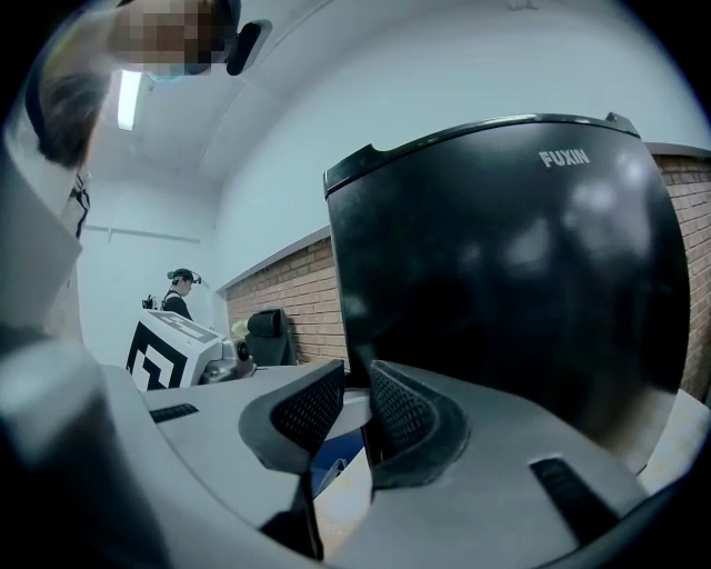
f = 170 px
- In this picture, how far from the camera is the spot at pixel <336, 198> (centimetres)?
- about 14.3 cm
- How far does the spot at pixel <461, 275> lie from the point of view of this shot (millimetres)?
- about 105 mm
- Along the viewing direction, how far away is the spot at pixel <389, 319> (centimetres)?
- about 12.2 cm
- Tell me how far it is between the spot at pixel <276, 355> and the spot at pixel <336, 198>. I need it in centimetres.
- about 94.5 cm
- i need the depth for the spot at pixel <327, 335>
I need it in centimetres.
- about 86.7 cm
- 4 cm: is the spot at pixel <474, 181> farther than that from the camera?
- yep
